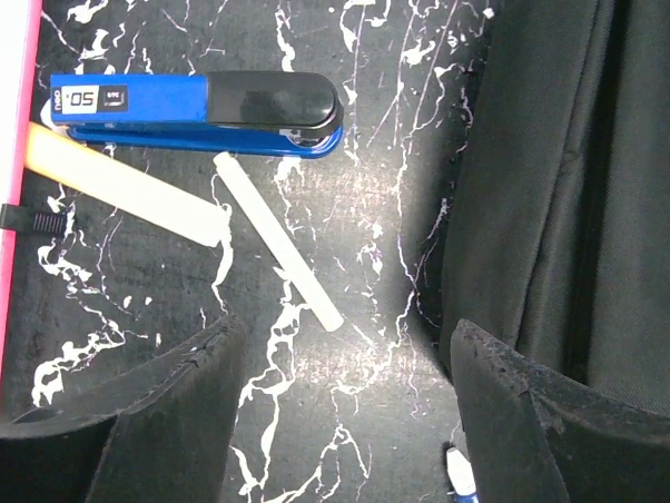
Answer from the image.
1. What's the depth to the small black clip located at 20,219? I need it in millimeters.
241 millimeters
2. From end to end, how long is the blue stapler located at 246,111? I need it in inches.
5.7 inches
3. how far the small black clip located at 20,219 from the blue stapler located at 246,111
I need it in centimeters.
12.8 centimeters
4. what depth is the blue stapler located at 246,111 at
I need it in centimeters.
23.0 centimeters
